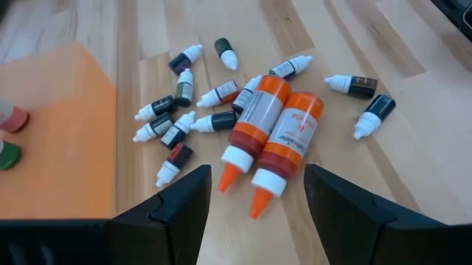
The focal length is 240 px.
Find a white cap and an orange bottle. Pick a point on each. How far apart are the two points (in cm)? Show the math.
White cap: at (369, 121), depth ≈ 21.3 cm
Orange bottle: at (287, 144), depth ≈ 19.9 cm
Difference across the image ≈ 7.9 cm
Depth difference = 21.3 − 19.9 = 1.4 cm
Distance = √(difference across the image² + depth difference²) = √(7.9² + 1.4²) = 8.0 cm
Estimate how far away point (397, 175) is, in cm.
20.4
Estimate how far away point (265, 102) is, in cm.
22.1
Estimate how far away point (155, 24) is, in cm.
35.8
